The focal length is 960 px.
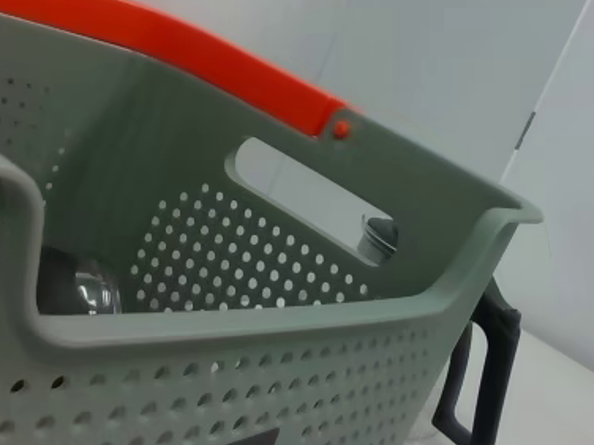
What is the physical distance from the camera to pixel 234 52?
1.648 feet

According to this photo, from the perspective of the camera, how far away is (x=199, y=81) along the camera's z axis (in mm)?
509

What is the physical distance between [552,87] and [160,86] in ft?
1.924

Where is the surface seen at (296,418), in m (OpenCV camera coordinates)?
(0.000, 0.062, 0.306)

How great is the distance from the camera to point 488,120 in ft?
3.014

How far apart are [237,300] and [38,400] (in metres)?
0.290

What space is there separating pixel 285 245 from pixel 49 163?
13.2 centimetres

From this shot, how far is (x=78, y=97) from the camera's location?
1.644 feet

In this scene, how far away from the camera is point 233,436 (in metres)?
0.280

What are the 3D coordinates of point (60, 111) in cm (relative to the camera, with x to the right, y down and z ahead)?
(-12.1, -5.7, 49.9)

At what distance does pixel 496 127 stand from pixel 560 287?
18.6 centimetres

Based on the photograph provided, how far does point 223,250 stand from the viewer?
50.8cm

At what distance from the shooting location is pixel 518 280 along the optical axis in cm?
101.6

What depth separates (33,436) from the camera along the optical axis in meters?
0.220

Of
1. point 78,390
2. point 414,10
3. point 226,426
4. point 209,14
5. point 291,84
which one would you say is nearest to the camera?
point 78,390

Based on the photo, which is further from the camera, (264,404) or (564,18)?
(564,18)

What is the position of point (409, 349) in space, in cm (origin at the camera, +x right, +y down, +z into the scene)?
(4.2, 4.7, 35.6)

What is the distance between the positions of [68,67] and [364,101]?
298 millimetres

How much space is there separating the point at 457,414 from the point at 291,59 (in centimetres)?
26.5

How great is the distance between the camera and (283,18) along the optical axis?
0.618 meters

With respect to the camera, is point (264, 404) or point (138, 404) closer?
point (138, 404)

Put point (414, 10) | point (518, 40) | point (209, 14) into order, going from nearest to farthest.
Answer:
point (209, 14), point (414, 10), point (518, 40)

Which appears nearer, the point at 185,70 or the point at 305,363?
the point at 305,363
